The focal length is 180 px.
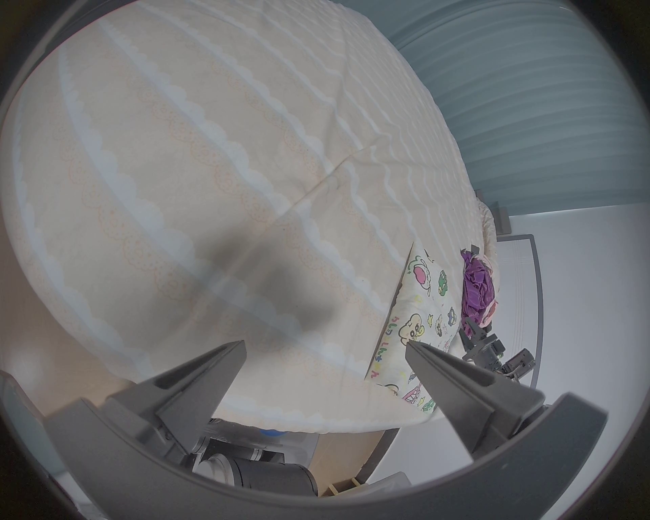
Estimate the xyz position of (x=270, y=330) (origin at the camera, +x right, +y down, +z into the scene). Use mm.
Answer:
(-41, 54, 125)

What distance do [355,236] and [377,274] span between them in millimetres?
56

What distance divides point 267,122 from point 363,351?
0.255 m

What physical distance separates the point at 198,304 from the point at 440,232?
0.453m

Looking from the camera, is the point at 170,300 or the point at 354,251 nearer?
the point at 170,300

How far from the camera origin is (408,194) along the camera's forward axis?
274 millimetres

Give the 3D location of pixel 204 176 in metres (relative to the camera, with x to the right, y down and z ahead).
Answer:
(-0.085, -0.059, 0.102)

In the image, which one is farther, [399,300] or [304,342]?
[399,300]

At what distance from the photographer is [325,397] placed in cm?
15.1

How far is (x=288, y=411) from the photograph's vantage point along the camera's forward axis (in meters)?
0.126

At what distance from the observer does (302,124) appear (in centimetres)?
15.4

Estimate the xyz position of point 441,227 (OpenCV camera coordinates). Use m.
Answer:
(0.285, -0.079, 0.377)

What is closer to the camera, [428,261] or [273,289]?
[273,289]

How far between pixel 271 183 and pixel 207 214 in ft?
0.185

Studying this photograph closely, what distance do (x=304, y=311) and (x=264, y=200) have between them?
96 millimetres

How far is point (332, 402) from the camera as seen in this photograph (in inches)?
6.11

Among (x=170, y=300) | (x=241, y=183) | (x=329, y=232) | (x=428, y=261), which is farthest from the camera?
(x=428, y=261)

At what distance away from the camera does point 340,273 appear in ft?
0.562

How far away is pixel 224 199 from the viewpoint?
0.111 m

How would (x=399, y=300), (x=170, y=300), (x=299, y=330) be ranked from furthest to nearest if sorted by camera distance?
1. (x=399, y=300)
2. (x=299, y=330)
3. (x=170, y=300)

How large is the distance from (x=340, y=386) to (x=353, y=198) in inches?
8.16

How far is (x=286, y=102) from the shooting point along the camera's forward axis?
14.4 centimetres

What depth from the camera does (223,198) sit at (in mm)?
110
